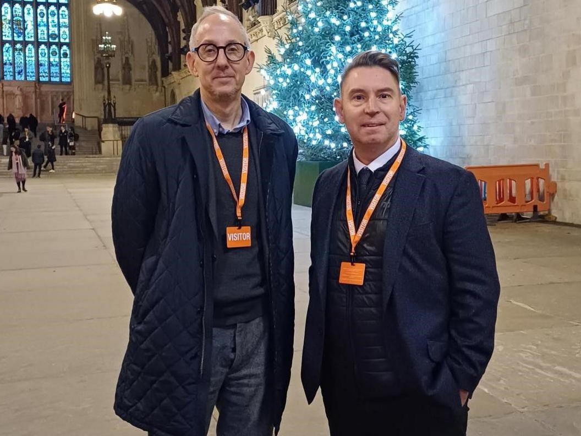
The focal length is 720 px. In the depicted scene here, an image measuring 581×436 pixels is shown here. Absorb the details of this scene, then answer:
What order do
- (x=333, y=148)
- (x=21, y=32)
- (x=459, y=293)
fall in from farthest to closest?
(x=21, y=32), (x=333, y=148), (x=459, y=293)

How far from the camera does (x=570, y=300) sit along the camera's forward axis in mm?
6120

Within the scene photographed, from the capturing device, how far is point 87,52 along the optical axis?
43426 mm

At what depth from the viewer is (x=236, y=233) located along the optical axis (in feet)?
7.59

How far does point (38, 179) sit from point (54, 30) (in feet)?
58.1

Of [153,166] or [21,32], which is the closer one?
[153,166]

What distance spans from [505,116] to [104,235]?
737 centimetres

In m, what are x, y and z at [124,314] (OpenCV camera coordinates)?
(-1.37, 0.79, 5.98)

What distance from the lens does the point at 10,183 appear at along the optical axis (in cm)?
2689

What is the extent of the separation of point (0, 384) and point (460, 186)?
3.20 metres

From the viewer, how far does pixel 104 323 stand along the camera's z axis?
18.6 ft

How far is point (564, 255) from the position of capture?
28.0ft

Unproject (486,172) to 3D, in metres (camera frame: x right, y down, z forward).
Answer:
(3.27, -0.76, 11.89)

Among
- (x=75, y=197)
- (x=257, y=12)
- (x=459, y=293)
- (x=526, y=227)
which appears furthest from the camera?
(x=257, y=12)

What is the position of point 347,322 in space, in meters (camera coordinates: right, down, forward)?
(0.18, 0.32, 2.21)

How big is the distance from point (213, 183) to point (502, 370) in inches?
107

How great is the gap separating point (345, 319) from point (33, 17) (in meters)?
45.9

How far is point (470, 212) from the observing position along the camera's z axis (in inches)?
84.7

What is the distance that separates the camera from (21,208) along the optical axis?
54.2ft

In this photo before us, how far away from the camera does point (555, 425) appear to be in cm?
343

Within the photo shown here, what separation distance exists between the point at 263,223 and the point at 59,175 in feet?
107

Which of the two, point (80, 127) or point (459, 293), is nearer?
point (459, 293)

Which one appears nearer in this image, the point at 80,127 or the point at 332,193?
the point at 332,193
